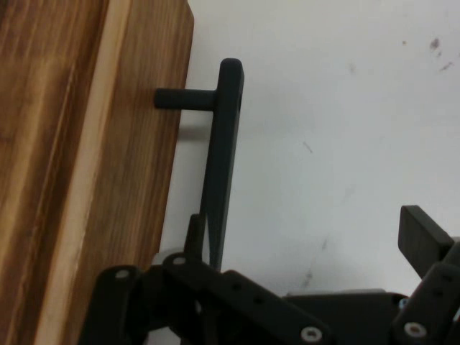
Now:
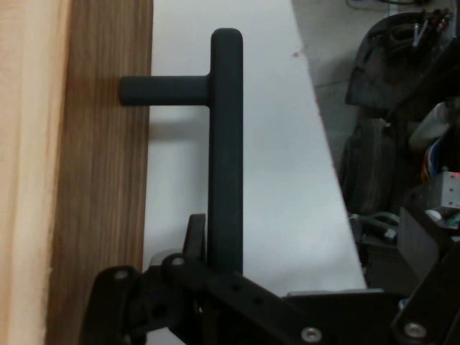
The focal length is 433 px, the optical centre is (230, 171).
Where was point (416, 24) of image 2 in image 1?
out of view
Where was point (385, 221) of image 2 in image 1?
out of view
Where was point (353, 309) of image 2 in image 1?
on the gripper
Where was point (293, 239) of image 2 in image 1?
out of view
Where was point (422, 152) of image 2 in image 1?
out of view
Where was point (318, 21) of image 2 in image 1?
out of view
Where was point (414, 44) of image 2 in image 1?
out of view
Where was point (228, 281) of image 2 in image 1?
on the gripper
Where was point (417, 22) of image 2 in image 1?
out of view
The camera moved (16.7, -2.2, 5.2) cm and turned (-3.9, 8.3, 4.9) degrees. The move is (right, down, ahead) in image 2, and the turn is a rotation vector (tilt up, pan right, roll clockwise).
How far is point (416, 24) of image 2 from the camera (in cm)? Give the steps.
Same point in image 1: out of view, so can't triangulate
Depth ≈ 62.8 cm
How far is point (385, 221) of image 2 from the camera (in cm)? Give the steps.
Same point in image 1: out of view, so can't triangulate
Depth ≈ 61.5 cm
